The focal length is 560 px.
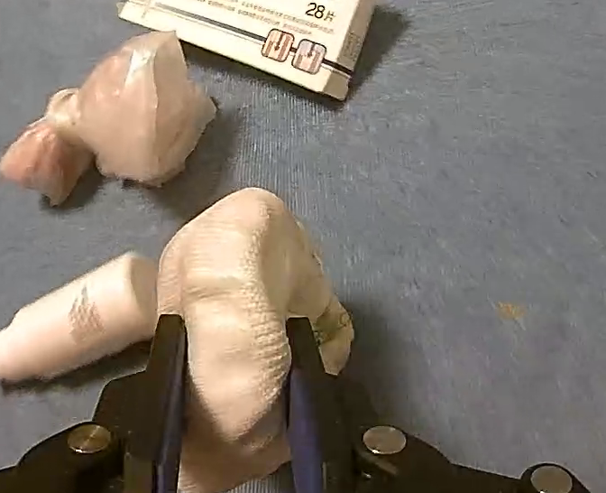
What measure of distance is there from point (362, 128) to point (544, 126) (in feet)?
0.214

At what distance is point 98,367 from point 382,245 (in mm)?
116

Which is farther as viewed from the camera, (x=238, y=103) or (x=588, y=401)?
(x=238, y=103)

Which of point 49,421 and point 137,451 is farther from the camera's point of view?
point 49,421

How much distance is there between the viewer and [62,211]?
23.7cm

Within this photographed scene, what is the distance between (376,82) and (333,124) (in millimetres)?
23

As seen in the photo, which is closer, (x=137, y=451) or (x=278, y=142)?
(x=137, y=451)

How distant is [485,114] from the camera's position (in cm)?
17.9

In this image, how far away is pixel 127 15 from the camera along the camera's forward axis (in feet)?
0.749

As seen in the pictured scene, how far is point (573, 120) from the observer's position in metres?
0.166

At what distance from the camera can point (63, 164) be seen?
0.218 m

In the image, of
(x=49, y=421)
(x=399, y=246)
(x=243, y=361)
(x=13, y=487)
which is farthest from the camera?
(x=49, y=421)

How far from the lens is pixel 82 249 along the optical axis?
22.4 centimetres

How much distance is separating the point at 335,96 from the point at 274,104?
2.7cm

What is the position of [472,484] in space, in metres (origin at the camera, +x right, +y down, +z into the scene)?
(0.027, 0.037, 0.078)

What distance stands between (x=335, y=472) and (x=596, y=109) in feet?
0.495

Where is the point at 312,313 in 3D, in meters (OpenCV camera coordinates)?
(0.002, 0.016, 0.133)

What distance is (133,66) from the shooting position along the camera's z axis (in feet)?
0.579

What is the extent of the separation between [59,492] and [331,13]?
0.585 ft

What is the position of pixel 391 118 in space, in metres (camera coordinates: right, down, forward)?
(0.032, -0.045, 0.192)

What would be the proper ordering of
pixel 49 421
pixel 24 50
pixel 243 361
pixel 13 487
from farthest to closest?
pixel 24 50 > pixel 49 421 > pixel 243 361 > pixel 13 487

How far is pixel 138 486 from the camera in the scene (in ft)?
0.232

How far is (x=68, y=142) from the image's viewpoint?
0.694 ft
